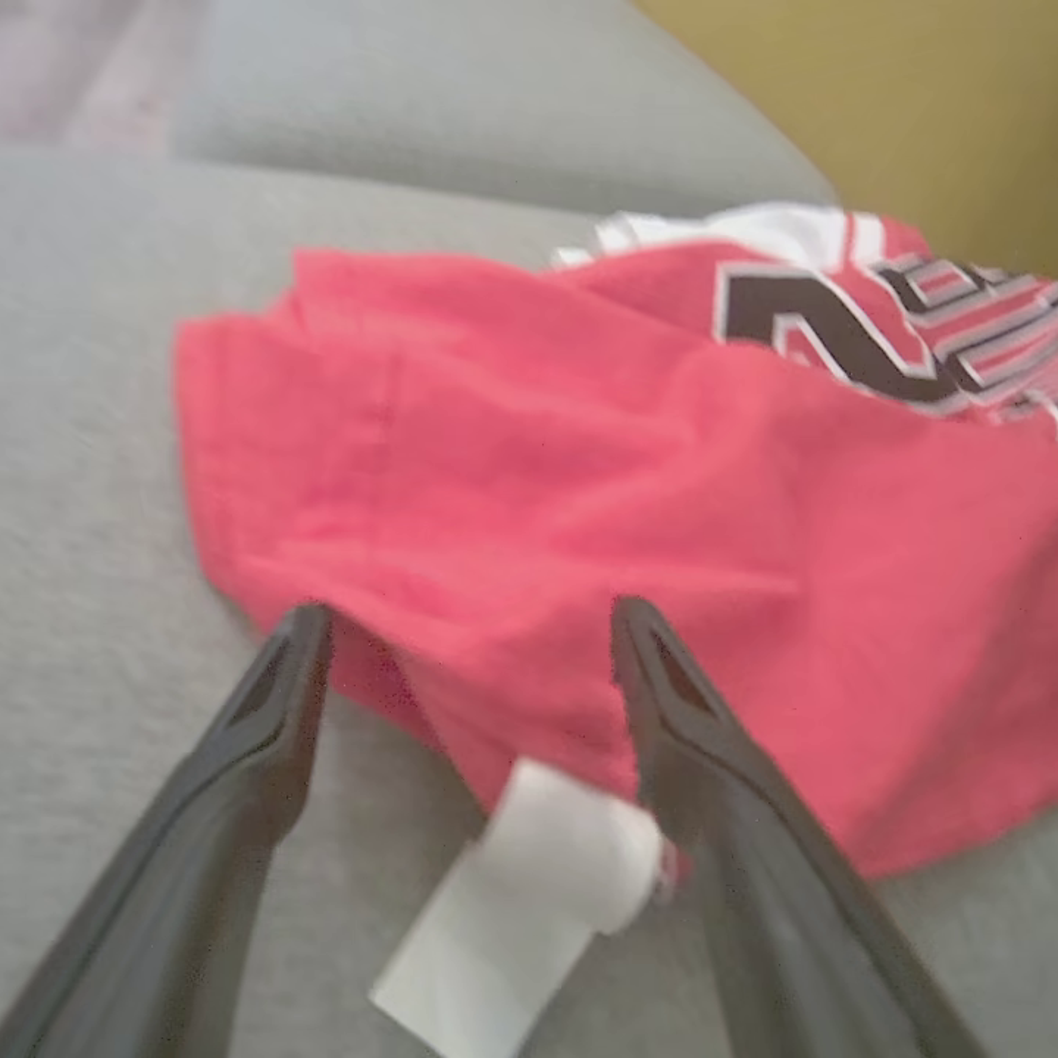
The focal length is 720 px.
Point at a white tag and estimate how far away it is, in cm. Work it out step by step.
Location: (484, 974)
Edge pixels: (448, 873), (578, 956)
Size in the image = √((578 - 448)² + (956 - 873)²) = 154 px
True size ≈ 2.7 cm
Depth = focal length × true size / size in the image = 720 × 2.7 / 154 = 12.6 cm
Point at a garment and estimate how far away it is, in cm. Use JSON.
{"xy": [947, 563], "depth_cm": 15.6}
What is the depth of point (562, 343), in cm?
20.9
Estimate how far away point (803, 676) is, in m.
0.150
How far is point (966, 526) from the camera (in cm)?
16.2
